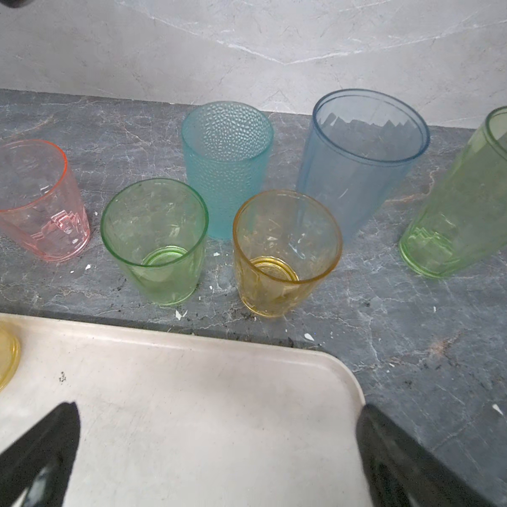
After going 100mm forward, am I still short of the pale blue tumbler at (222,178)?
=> yes
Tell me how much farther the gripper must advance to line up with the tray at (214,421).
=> roughly 86mm
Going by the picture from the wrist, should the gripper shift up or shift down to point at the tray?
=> down
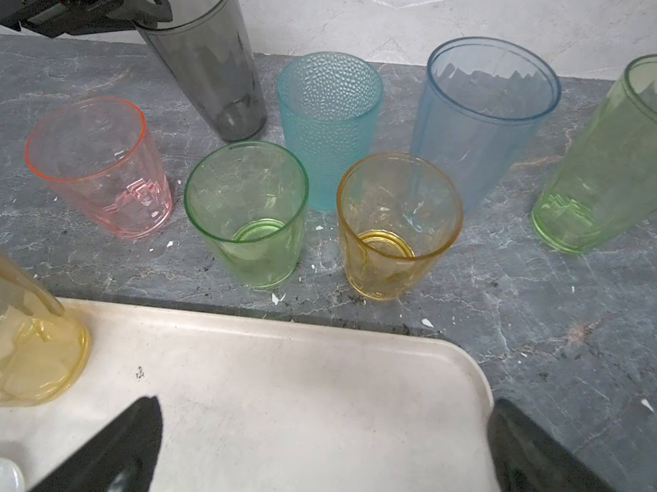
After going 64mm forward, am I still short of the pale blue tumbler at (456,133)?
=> yes
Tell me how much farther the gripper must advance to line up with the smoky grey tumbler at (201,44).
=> roughly 231mm
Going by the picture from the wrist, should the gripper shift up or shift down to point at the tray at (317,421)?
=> down
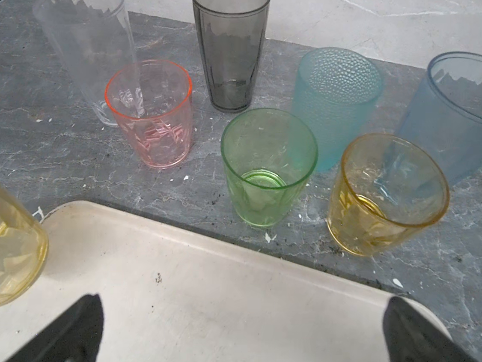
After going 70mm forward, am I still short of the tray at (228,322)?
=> yes
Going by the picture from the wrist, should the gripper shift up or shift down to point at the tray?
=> down
